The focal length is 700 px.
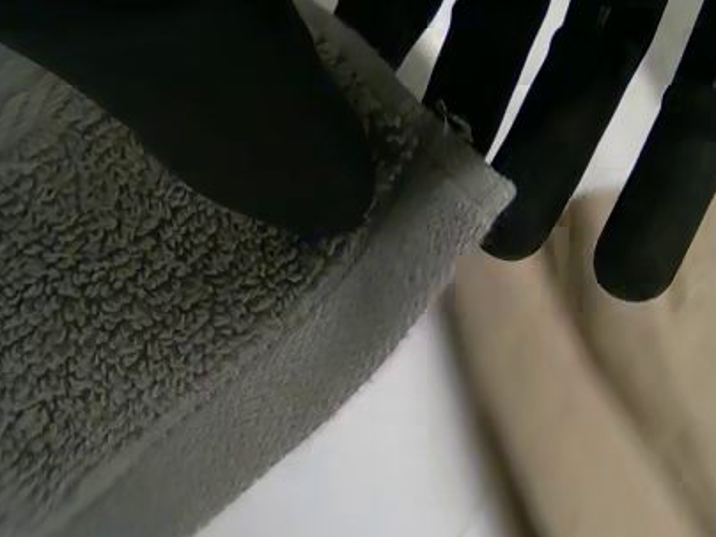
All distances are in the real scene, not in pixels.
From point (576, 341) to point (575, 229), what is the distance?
4.4 cm

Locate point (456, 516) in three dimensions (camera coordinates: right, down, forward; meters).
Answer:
(0.037, 0.093, 0.257)

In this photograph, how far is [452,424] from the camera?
0.883 ft

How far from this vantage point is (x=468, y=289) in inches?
10.19

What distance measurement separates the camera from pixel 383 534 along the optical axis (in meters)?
0.231

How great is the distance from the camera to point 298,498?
0.214 meters

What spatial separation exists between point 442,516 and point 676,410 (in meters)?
0.096

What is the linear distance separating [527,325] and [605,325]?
0.033 metres

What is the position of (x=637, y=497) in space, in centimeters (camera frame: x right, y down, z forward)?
(10.3, 8.4, 24.8)

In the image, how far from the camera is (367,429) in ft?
0.788

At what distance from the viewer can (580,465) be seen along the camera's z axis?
0.247 m

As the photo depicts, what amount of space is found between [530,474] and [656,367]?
63 mm

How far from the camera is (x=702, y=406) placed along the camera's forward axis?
255 millimetres

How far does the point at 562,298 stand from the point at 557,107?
0.150m

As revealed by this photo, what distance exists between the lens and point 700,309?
0.939ft

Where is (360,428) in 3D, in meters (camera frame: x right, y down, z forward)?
(0.001, 0.054, 0.238)

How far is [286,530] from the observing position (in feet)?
0.682

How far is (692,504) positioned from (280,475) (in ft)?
0.511
